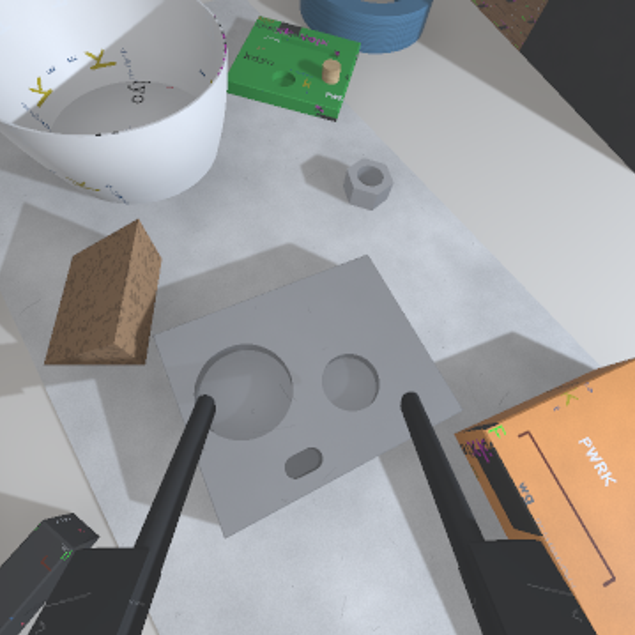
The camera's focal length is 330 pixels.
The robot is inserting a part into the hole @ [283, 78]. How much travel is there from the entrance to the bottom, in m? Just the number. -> 0.004
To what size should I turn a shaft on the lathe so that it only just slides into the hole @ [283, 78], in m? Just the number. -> 0.016
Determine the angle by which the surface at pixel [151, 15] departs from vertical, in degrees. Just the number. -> 11
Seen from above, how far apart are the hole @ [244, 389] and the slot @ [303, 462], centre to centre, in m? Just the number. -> 0.039
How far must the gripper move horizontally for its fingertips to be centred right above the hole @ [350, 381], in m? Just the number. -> 0.024
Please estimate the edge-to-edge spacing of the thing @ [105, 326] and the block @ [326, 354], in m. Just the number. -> 0.009
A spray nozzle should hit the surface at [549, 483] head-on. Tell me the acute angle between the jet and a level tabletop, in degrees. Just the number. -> 90
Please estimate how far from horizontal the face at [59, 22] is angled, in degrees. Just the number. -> 79
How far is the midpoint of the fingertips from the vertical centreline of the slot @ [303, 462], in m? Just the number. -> 0.022
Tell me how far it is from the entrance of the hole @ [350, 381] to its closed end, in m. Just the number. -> 0.006
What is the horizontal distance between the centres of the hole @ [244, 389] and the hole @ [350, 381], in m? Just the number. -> 0.047
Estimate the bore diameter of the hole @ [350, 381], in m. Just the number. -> 0.026
